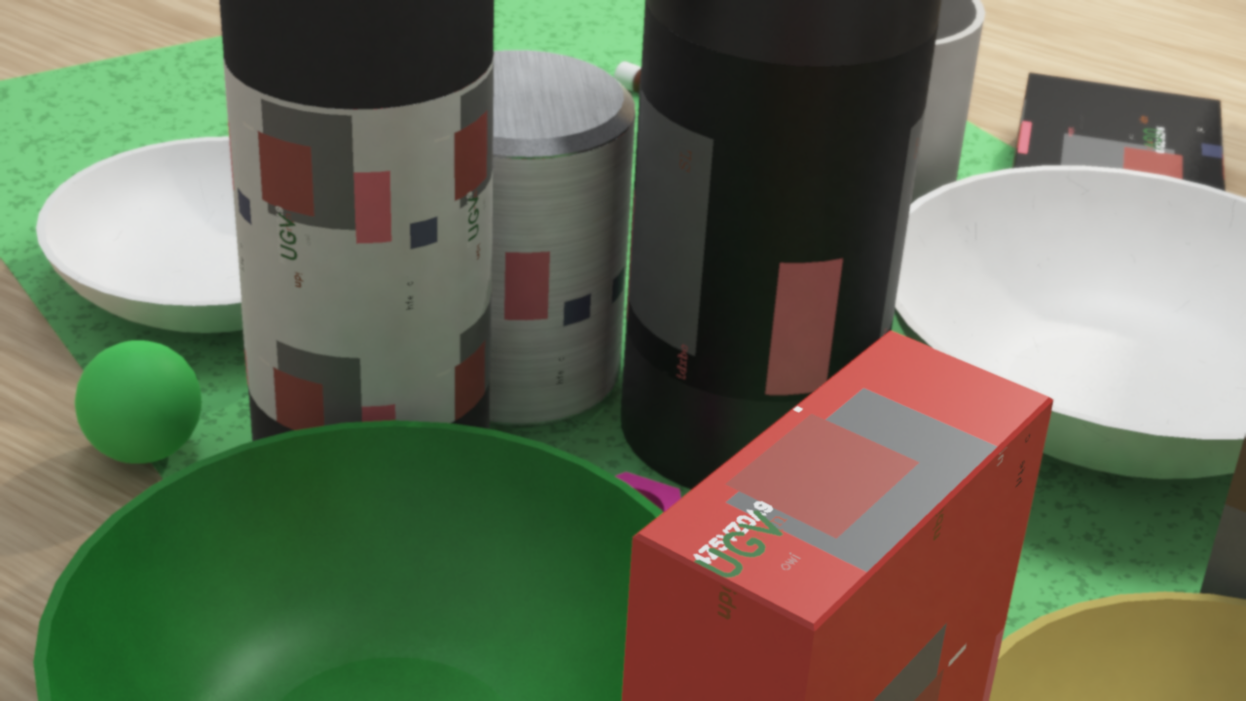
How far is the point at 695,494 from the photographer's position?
0.34 metres

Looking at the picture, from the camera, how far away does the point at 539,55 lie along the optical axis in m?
0.62

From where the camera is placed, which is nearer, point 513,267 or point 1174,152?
point 513,267

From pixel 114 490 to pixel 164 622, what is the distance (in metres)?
0.10

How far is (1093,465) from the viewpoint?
1.963ft

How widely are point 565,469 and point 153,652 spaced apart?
0.409 feet

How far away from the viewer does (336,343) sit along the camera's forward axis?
1.758 feet

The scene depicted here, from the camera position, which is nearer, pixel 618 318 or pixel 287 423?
pixel 287 423

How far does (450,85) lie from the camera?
1.654 feet

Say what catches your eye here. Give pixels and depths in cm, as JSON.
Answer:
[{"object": "bowl", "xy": [1093, 308], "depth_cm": 70.4}]

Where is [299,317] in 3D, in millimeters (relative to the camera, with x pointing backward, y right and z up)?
(-535, -93, 9)

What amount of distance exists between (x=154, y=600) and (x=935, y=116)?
0.34m

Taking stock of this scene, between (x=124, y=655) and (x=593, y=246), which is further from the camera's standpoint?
(x=593, y=246)

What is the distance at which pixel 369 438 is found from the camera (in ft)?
1.78

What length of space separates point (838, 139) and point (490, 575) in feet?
0.53

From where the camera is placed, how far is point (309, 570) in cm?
53.8

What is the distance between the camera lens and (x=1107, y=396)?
66.0 centimetres

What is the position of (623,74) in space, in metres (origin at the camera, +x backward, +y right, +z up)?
(-0.854, 0.000, 0.127)
